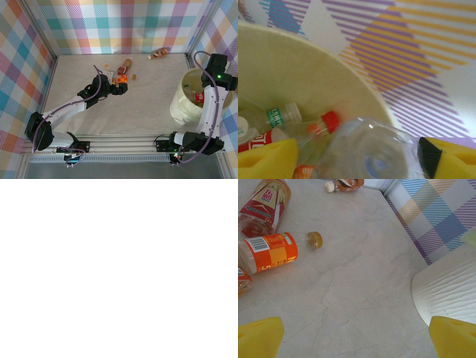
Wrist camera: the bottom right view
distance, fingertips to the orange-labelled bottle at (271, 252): 216 mm.
